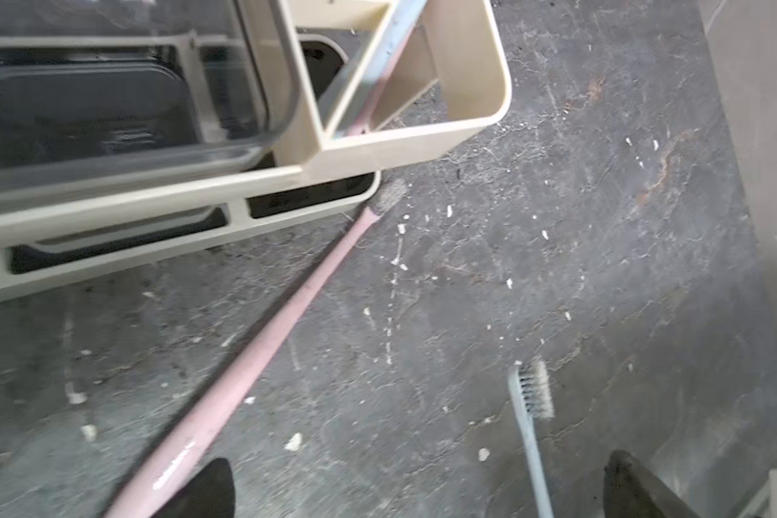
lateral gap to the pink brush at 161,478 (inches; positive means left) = +3.9
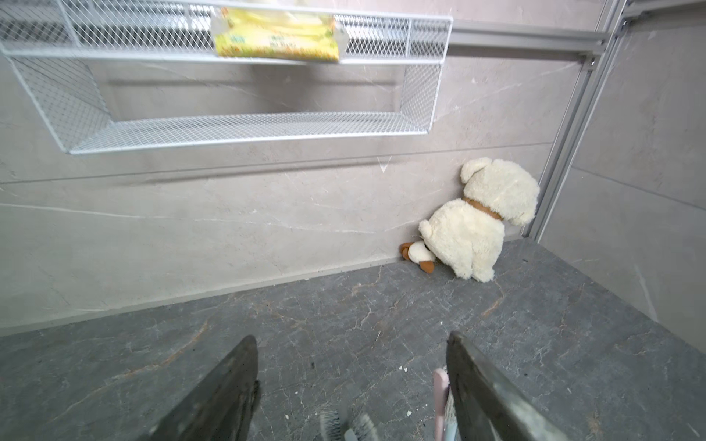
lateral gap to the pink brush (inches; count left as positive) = -2.5
